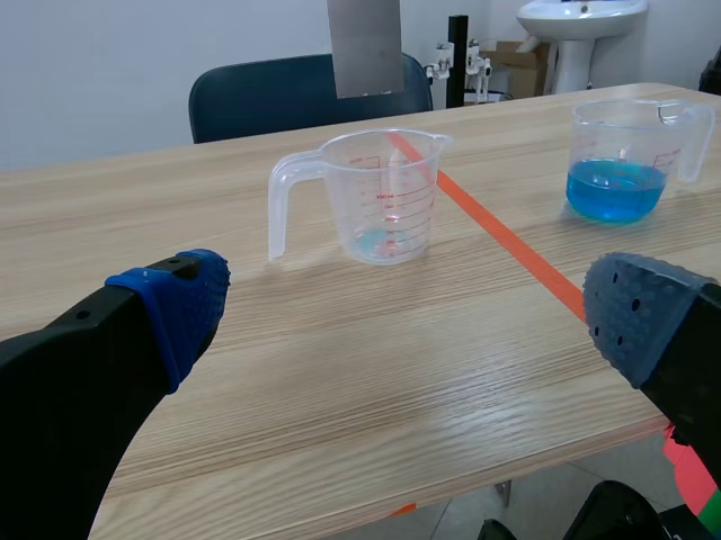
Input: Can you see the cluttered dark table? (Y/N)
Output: N.
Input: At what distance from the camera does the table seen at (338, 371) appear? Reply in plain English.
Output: The distance from the camera to the table seen at (338, 371) comes out to 10.4 inches.
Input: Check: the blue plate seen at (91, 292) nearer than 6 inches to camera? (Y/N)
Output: I can't tell, because I don't see any blue plate.
